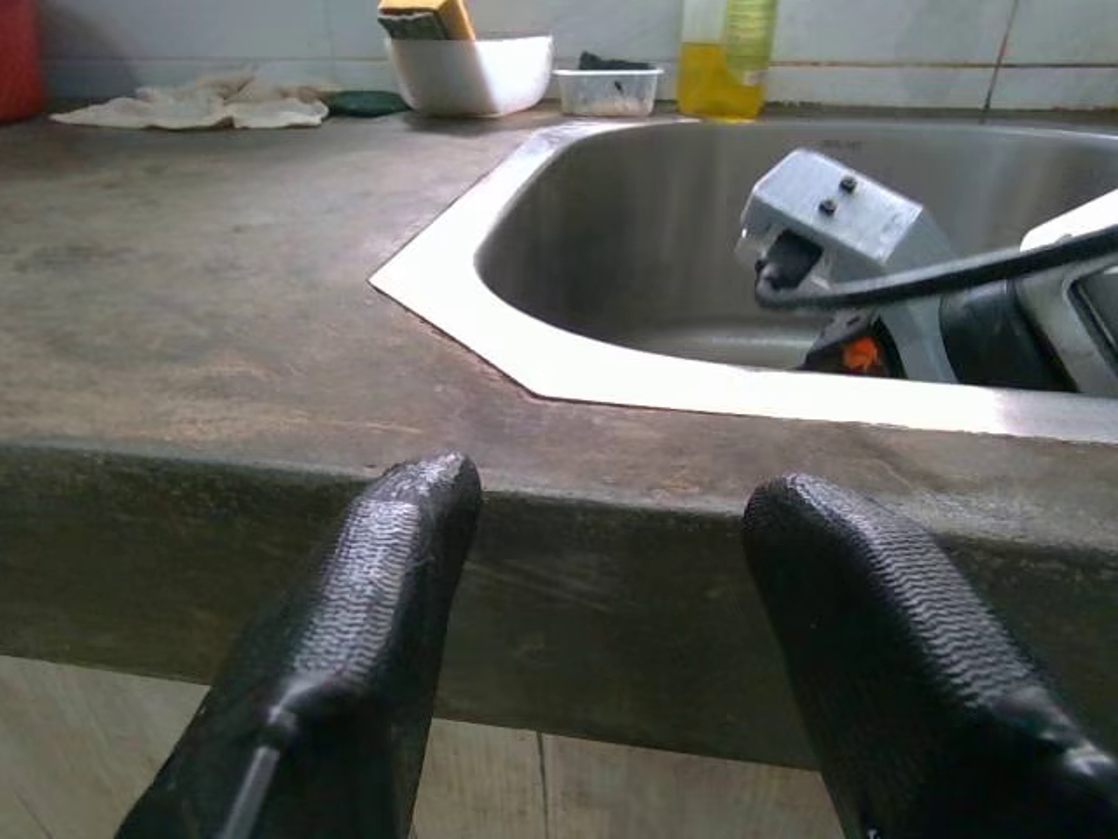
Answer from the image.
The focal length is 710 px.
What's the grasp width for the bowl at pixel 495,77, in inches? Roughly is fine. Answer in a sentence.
Side to side, the width of the bowl at pixel 495,77 is about 2 inches.
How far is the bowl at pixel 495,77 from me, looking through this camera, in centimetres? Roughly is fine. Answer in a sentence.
Along the camera's viewing axis, the bowl at pixel 495,77 is 52 centimetres out.
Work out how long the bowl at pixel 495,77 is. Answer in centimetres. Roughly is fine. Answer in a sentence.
Judging from the image, the bowl at pixel 495,77 is about 11 centimetres long.
